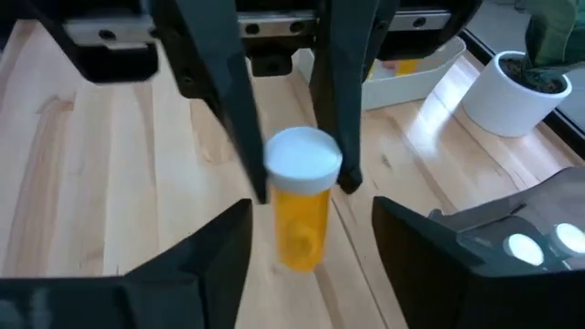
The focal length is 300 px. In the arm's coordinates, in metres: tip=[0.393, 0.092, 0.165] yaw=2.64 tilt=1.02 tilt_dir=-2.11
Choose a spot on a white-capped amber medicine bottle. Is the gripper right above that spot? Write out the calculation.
White-capped amber medicine bottle: pixel (303, 153)
Where the gripper would land: (318, 213)
Offset right in the picture ≈ -0.008 m
Offset up in the picture ≈ 0.009 m
Picture right, in the arm's axes = (cos(yaw), sin(yaw)) = (cos(2.64), sin(2.64)) = (-0.877, 0.481)
Picture up, in the arm's axes = (-sin(yaw), cos(yaw)) = (-0.481, -0.877)
Move = offset right · picture right + offset up · picture up = -0.008 · (-0.877, 0.481) + 0.009 · (-0.481, -0.877) = (0.003, -0.012) m
Target = tip + move = (0.393, 0.092) + (0.003, -0.012) = (0.396, 0.080) m
Length of the move = √(0.003² + (-0.012)²) = 0.012 m
Lined up (within 0.02 m)? 0.012 < 0.02, so yes
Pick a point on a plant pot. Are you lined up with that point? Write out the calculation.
Plant pot: pixel (506, 108)
Where the gripper would land: (318, 213)
Offset right in the picture ≈ 0.274 m
Offset up in the picture ≈ 0.235 m
Picture right, in the arm's axes = (cos(yaw), sin(yaw)) = (cos(2.64), sin(2.64)) = (-0.877, 0.481)
Picture up, in the arm's axes = (-sin(yaw), cos(yaw)) = (-0.481, -0.877)
Move = offset right · picture right + offset up · picture up = 0.274 · (-0.877, 0.481) + 0.235 · (-0.481, -0.877) = (-0.353, -0.074) m
Target = tip + move = (0.393, 0.092) + (-0.353, -0.074) = (0.040, 0.018) m
Length of the move = √((-0.353)² + (-0.074)²) = 0.361 m
Lined up (within 0.02 m)? 0.361 ≥ 0.02, so no
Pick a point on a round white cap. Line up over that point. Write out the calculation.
Round white cap: pixel (521, 247)
Where the gripper would land: (318, 213)
Offset right in the picture ≈ 0.179 m
Offset up in the picture ≈ 0.038 m, ignoring height (the point only appears below the landing spot because of the viewpoint)
Picture right, in the arm's axes = (cos(yaw), sin(yaw)) = (cos(2.64), sin(2.64)) = (-0.877, 0.481)
Picture up, in the arm's axes = (-sin(yaw), cos(yaw)) = (-0.481, -0.877)
Move = offset right · picture right + offset up · picture up = 0.179 · (-0.877, 0.481) + 0.038 · (-0.481, -0.877) = (-0.175, 0.053) m
Target = tip + move = (0.393, 0.092) + (-0.175, 0.053) = (0.218, 0.145) m
Length of the move = √((-0.175)² + 0.053²) = 0.183 m
Lined up to begin with (within 0.02 m)? 0.183 ≥ 0.02, so no
